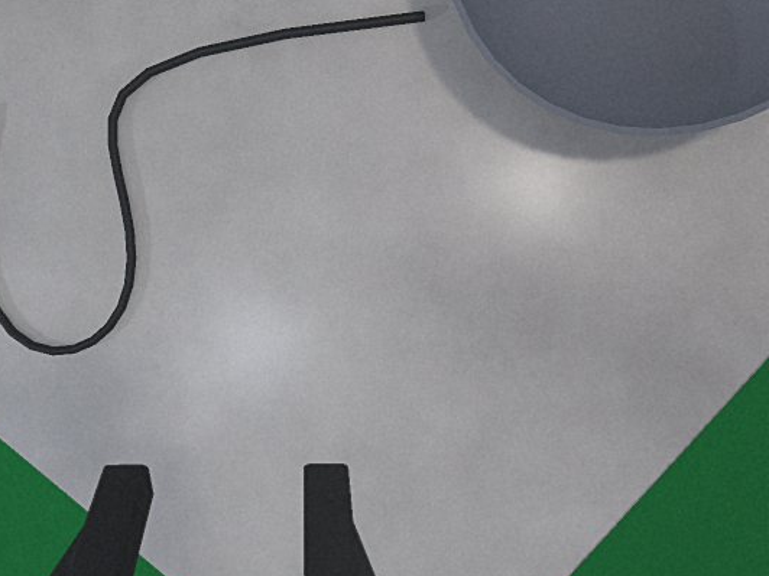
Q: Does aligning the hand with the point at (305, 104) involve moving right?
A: Yes
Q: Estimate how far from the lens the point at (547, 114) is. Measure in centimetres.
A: 28
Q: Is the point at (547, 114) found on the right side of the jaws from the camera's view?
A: Yes
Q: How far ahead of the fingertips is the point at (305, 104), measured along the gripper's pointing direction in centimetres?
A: 23
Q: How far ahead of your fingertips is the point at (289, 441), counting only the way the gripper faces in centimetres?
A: 15
